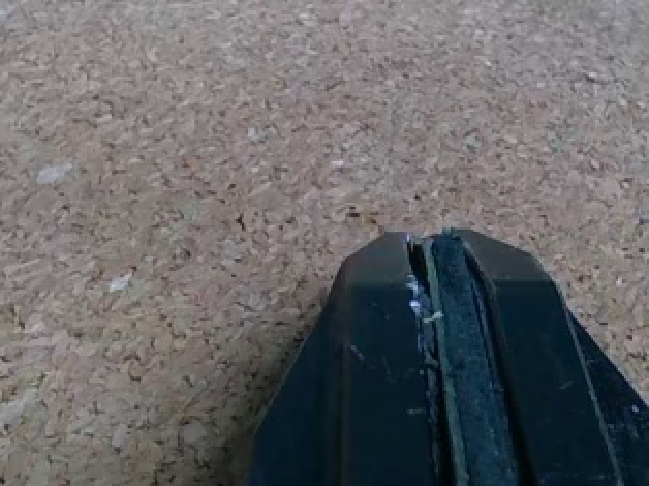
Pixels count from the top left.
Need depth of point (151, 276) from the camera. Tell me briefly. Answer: Close to 0.113 meters.
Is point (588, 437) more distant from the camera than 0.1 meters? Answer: nope
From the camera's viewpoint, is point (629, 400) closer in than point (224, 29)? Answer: yep
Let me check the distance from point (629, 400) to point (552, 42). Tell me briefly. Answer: My estimate is 0.104 meters.
